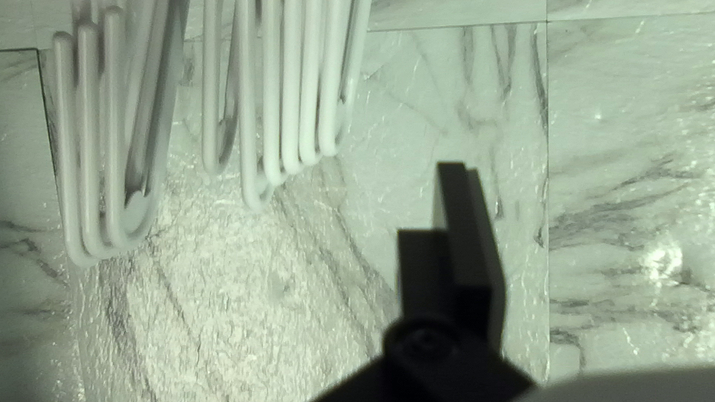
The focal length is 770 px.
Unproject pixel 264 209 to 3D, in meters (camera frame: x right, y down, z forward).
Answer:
(-0.058, 0.005, 0.489)

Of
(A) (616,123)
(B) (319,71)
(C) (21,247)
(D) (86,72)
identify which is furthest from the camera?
(C) (21,247)

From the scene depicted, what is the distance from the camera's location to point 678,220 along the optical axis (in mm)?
448

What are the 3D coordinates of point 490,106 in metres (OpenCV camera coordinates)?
(0.077, -0.055, 0.456)

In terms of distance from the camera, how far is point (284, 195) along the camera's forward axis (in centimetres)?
48.5

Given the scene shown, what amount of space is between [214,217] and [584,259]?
0.23m

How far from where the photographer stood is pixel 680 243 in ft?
1.48

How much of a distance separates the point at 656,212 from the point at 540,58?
111mm

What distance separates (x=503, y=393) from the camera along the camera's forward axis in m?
0.10

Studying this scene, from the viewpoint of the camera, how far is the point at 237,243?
49.6 centimetres

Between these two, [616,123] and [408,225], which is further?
[408,225]

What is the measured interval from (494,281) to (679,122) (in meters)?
0.37

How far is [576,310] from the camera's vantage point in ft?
1.53

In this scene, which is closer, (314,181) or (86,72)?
(86,72)

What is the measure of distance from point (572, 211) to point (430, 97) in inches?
4.19

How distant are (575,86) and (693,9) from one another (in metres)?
0.07

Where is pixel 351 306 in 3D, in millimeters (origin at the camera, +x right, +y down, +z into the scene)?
(-4, 67, 494)

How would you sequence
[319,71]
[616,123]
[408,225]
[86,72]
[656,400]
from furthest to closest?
[408,225] > [616,123] > [319,71] > [86,72] > [656,400]

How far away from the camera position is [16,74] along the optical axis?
0.49m

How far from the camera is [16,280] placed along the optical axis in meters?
0.52

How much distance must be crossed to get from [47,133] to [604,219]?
346mm

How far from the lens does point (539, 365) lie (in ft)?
1.56

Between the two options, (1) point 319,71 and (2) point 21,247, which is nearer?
(1) point 319,71
